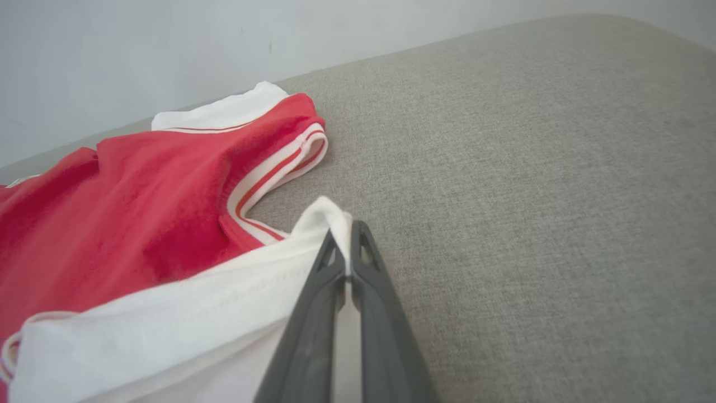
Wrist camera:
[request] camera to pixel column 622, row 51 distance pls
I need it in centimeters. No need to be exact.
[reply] Estimated at 21 centimeters.
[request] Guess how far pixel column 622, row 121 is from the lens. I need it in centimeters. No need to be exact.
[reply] I'd estimate 16 centimeters.
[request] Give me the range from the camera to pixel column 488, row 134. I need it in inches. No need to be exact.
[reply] Pixel column 488, row 134 sits about 7 inches away.
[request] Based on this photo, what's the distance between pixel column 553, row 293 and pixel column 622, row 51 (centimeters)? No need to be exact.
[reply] I get 23 centimeters.
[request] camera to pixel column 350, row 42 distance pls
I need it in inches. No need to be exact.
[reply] Roughly 17 inches from the viewpoint.
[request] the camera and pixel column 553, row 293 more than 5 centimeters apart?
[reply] Yes.
